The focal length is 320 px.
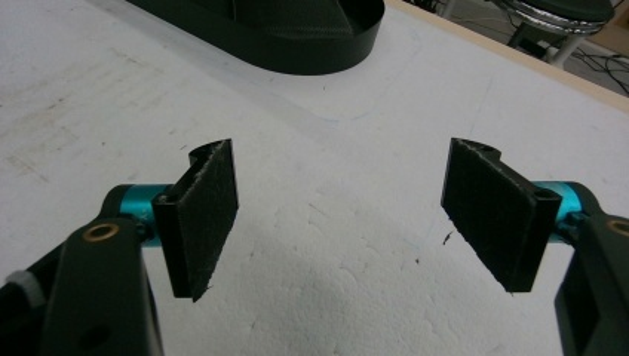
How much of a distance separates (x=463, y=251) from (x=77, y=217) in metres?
0.201

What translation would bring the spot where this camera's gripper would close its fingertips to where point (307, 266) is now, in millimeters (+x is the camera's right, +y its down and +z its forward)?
(-12, 37, 48)

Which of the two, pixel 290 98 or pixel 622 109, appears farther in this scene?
pixel 622 109

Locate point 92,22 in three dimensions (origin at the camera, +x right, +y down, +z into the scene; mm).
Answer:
(-175, -123, 253)

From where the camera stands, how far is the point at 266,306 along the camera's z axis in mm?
146

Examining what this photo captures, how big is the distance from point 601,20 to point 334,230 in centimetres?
98.3

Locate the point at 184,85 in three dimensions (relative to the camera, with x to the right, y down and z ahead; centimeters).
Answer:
(-9.1, -6.5, 22.6)

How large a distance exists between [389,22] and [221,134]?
222mm

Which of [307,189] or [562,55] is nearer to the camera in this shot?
[307,189]

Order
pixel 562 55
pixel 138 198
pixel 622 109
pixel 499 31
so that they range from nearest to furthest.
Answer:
1. pixel 138 198
2. pixel 622 109
3. pixel 562 55
4. pixel 499 31

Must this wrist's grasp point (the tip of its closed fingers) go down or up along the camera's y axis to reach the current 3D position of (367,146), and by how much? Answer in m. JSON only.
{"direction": "up", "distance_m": 0.028}

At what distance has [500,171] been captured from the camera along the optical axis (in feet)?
0.279

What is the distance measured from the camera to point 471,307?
0.159 meters

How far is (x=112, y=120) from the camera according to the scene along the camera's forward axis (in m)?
0.197

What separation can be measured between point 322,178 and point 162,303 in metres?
0.105

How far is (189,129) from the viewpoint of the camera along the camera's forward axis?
202 millimetres

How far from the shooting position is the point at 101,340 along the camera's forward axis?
0.157ft

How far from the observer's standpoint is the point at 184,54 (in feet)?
0.807

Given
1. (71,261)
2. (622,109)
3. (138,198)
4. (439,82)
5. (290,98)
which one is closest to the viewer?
(71,261)

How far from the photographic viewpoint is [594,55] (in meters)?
1.745

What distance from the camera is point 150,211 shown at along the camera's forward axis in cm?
8.0

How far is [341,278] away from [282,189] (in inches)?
2.35

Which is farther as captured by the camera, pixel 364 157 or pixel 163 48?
pixel 163 48

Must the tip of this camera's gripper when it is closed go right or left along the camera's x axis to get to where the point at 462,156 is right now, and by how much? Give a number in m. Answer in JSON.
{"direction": "right", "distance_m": 0.038}

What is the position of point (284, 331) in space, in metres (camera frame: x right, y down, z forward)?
(-0.013, 0.067, 0.141)

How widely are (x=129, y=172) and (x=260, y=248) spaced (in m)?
0.085

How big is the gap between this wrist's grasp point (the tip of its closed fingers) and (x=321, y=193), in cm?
7.5
